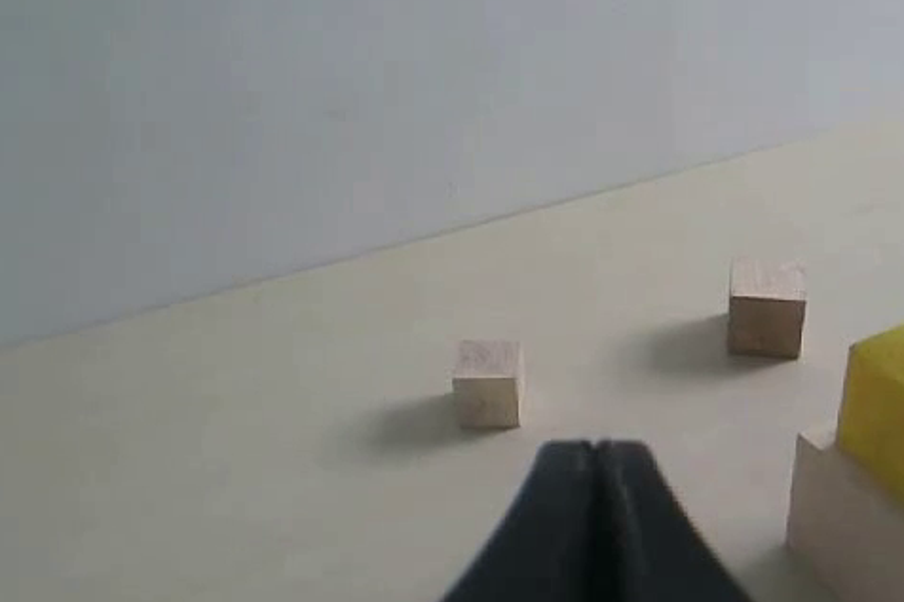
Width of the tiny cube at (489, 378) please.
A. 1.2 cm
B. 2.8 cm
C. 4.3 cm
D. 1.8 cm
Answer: C.
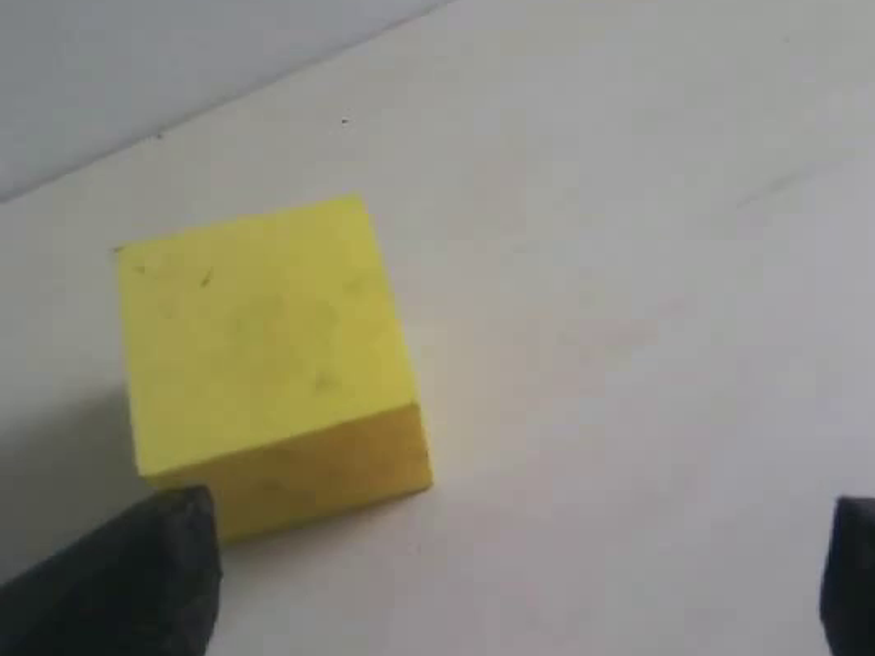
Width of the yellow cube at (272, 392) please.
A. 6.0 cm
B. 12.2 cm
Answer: A.
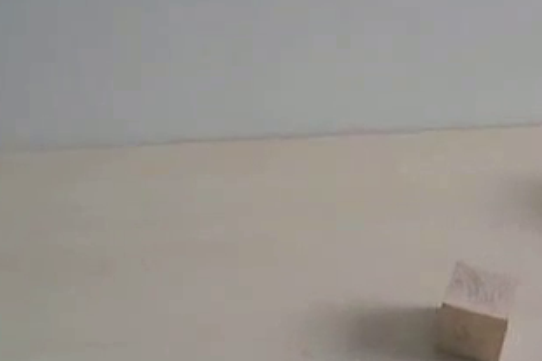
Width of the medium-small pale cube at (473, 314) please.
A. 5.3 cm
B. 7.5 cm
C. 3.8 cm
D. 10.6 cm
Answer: C.
